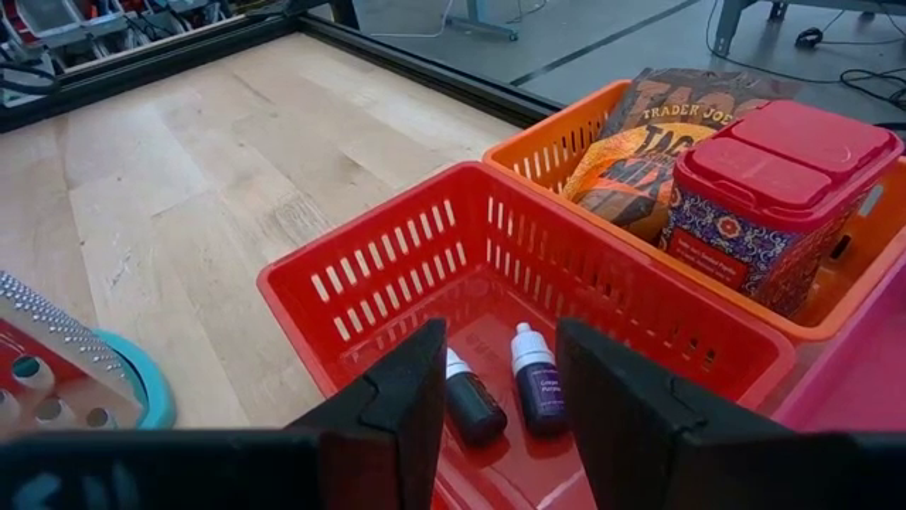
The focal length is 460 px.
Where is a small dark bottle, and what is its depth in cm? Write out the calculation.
Location: (535, 374)
Endpoints: (525, 324), (549, 436)
Size in pixels = √((549 - 525)² + (436 - 324)²) = 115 px
Actual size ≈ 4.7 cm
Distance = focal length · actual size / size in pixels = 460 · 4.7 / 115 = 18.8 cm
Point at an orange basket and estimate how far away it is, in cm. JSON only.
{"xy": [540, 155], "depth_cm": 23.8}
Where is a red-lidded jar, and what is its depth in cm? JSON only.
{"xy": [775, 179], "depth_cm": 14.0}
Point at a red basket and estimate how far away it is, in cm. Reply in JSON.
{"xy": [470, 254], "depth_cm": 23.5}
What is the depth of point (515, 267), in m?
0.220
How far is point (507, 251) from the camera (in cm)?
21.9
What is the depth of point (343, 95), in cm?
43.6
